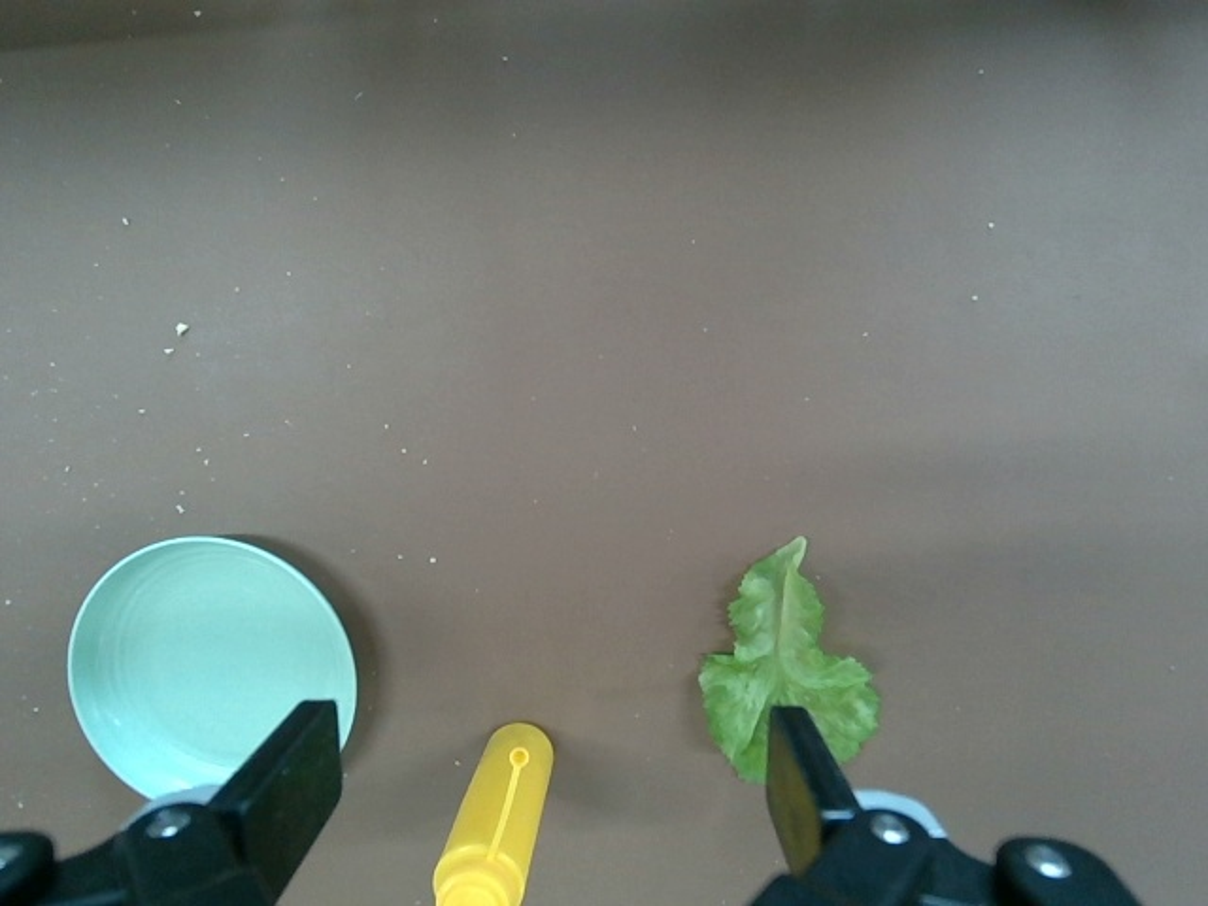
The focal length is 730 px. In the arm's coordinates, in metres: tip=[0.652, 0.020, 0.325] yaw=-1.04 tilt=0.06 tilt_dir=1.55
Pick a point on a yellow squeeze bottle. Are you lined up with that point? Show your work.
Yellow squeeze bottle: at (493, 838)
Where the gripper would land: (612, 503)
Offset right in the image ≈ -0.060 m
Offset up in the image ≈ -0.158 m
Image right, in the arm's axes = (cos(yaw), sin(yaw)) = (cos(-1.04), sin(-1.04)) = (0.506, -0.862)
Image up, in the arm's axes = (-sin(yaw), cos(yaw)) = (0.862, 0.506)
Move = offset right × image right + offset up × image up = -0.060 × (0.506, -0.862) + (-0.158) × (0.862, 0.506) = (-0.167, -0.028) m
Goal = tip + move = (0.652, 0.020) + (-0.167, -0.028) = (0.485, -0.008) m
Distance to move = √((-0.167)² + (-0.028)²) = 0.169 m
Lined up (within 0.02 m)? 0.169 ≥ 0.02, so no
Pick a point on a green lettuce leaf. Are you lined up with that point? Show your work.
Green lettuce leaf: at (778, 665)
Where the gripper would land: (612, 503)
Offset right in the image ≈ 0.108 m
Offset up in the image ≈ -0.108 m
Image right, in the arm's axes = (cos(yaw), sin(yaw)) = (cos(-1.04), sin(-1.04)) = (0.506, -0.862)
Image up, in the arm's axes = (-sin(yaw), cos(yaw)) = (0.862, 0.506)
Move = offset right × image right + offset up × image up = 0.108 × (0.506, -0.862) + (-0.108) × (0.862, 0.506) = (-0.038, -0.148) m
Goal = tip + move = (0.652, 0.020) + (-0.038, -0.148) = (0.614, -0.128) m
Distance to move = √((-0.038)² + (-0.148)²) = 0.153 m
Lined up (within 0.02 m)? 0.153 ≥ 0.02, so no
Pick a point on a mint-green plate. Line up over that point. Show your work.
Mint-green plate: at (202, 637)
Where the gripper would land: (612, 503)
Offset right in the image ≈ -0.286 m
Offset up in the image ≈ -0.090 m
Image right, in the arm's axes = (cos(yaw), sin(yaw)) = (cos(-1.04), sin(-1.04)) = (0.506, -0.862)
Image up, in the arm's axes = (-sin(yaw), cos(yaw)) = (0.862, 0.506)
Move = offset right × image right + offset up × image up = -0.286 × (0.506, -0.862) + (-0.090) × (0.862, 0.506) = (-0.222, 0.201) m
Goal = tip + move = (0.652, 0.020) + (-0.222, 0.201) = (0.430, 0.221) m
Distance to move = √((-0.222)² + 0.201²) = 0.299 m
Lined up already (within 0.02 m)? 0.299 ≥ 0.02, so no
